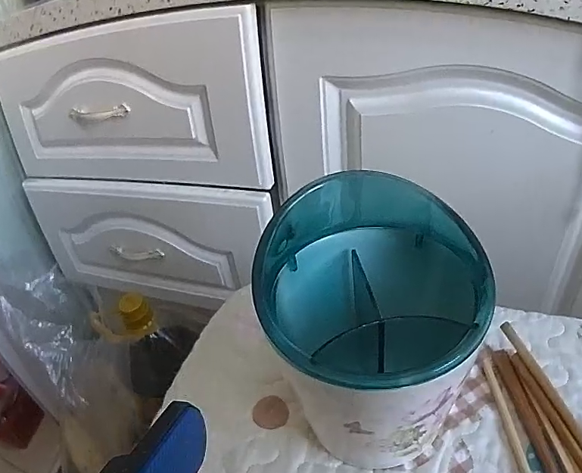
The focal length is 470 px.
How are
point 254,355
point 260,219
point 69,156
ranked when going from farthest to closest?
point 69,156
point 260,219
point 254,355

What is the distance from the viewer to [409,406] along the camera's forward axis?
0.199 metres

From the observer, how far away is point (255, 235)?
581 millimetres

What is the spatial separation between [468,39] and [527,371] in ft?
0.974

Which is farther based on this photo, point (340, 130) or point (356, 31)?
point (340, 130)

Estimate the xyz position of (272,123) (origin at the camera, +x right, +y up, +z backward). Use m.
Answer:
(-0.024, 0.128, -0.523)

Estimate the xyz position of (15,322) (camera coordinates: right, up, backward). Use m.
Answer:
(-0.389, -0.103, -0.558)

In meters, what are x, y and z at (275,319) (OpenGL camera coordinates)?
(-0.008, -0.040, -0.225)

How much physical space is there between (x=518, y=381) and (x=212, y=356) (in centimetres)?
23.5

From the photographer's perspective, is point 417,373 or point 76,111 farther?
point 76,111

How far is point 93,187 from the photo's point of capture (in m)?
0.641

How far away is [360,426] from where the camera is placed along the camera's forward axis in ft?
0.712

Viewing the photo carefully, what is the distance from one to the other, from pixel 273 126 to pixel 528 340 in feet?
1.160

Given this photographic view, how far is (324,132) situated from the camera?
0.504m

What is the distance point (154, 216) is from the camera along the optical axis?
2.061 feet

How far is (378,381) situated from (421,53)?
0.334 metres

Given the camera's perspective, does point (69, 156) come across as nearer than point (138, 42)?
No

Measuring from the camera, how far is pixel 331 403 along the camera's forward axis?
0.209 meters

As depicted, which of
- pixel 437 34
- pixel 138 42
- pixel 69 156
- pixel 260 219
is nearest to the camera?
pixel 437 34

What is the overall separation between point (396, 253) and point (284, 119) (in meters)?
0.284

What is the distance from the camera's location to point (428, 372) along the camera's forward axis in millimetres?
188

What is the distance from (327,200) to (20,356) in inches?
22.85

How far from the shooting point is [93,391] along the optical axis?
0.606 m
